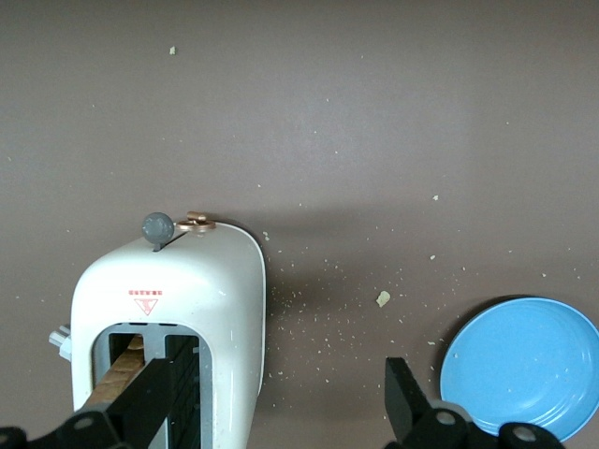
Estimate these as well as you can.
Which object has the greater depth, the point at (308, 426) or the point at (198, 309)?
the point at (308, 426)
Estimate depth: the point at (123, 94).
Its depth is about 0.391 meters.
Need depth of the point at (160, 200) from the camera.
0.409 meters or so.
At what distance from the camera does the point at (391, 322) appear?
Depth: 0.435 meters.
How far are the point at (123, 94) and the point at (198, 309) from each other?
Roughly 0.270 meters.
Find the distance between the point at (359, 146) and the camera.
It's roughly 0.404 meters from the lens.
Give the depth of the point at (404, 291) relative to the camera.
Looks like 0.429 meters.
